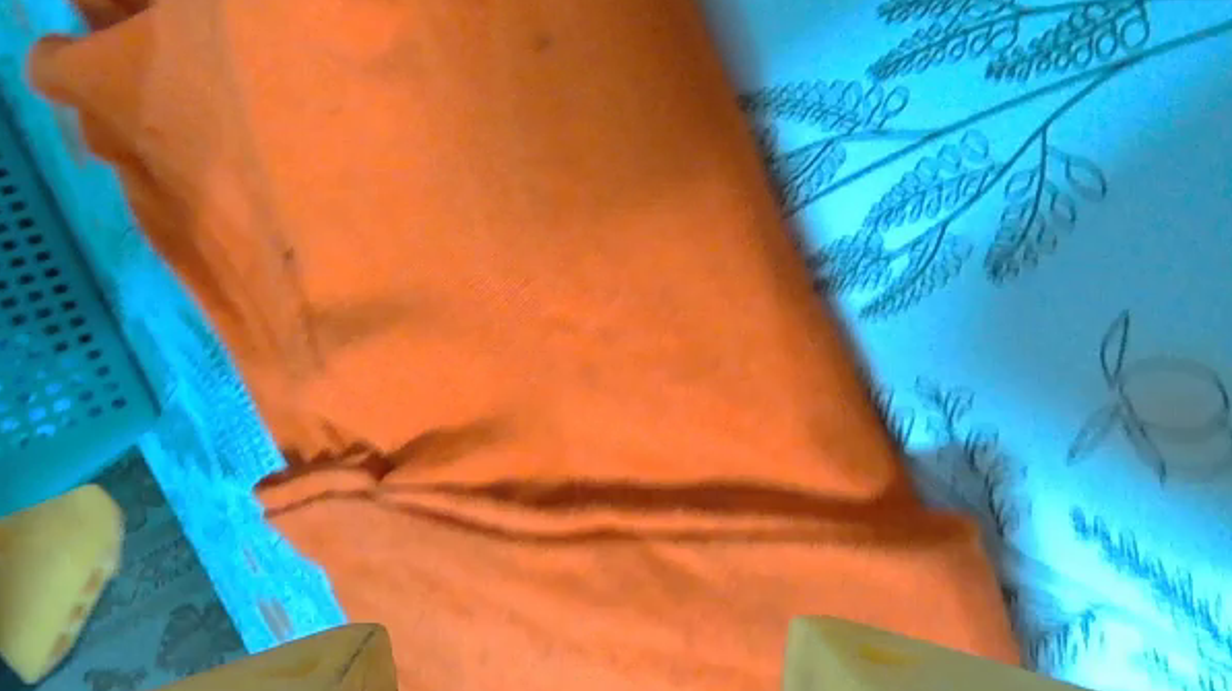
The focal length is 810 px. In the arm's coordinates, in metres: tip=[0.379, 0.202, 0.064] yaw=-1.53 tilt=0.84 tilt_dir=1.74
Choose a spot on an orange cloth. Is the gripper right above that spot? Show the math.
Orange cloth: at (405, 102)
Where the gripper would land: (811, 483)
Error right in the image ≈ -0.090 m
Error up in the image ≈ 0.042 m
Image right, in the arm's axes = (cos(yaw), sin(yaw)) = (cos(-1.53), sin(-1.53)) = (0.041, -0.999)
Image up, in the arm's axes = (-sin(yaw), cos(yaw)) = (0.999, 0.041)
Move = error right · image right + error up · image up = -0.090 · (0.041, -0.999) + 0.042 · (0.999, 0.041) = (0.038, 0.092) m
Target = tip + move = (0.379, 0.202) + (0.038, 0.092) = (0.417, 0.294) m
Distance to move = √(0.038² + 0.092²) = 0.100 m
Lined up (within 0.02 m)? 0.100 ≥ 0.02, so no
